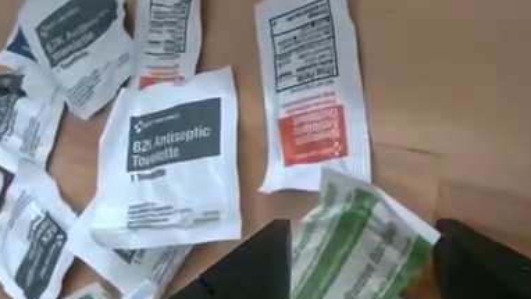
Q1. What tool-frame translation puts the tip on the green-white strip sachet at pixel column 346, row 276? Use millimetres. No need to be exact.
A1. 5mm to the left; 16mm down; 6mm forward

